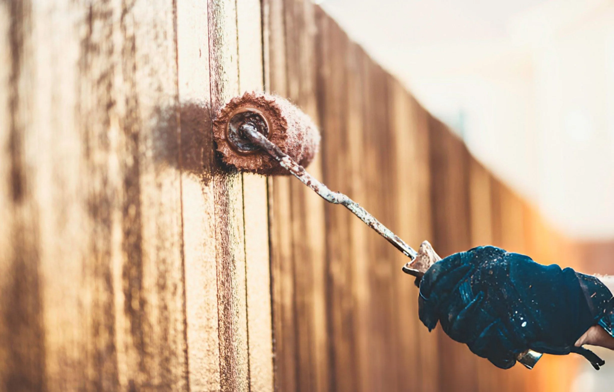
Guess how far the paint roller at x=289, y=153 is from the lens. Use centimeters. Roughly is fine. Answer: 52 cm
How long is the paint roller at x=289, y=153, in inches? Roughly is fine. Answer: 13 in
